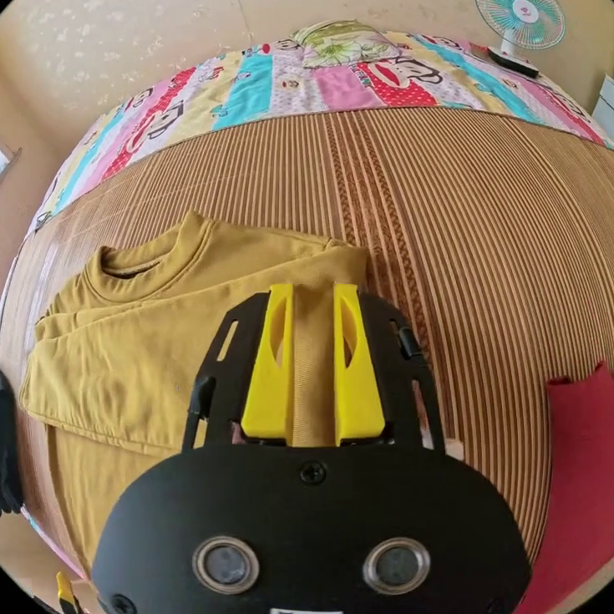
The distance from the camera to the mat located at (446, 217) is 0.228 meters.
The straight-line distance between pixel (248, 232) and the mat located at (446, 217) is 0.230 meters.
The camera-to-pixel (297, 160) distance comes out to 0.291 meters.
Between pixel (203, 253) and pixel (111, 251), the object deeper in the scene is pixel (111, 251).
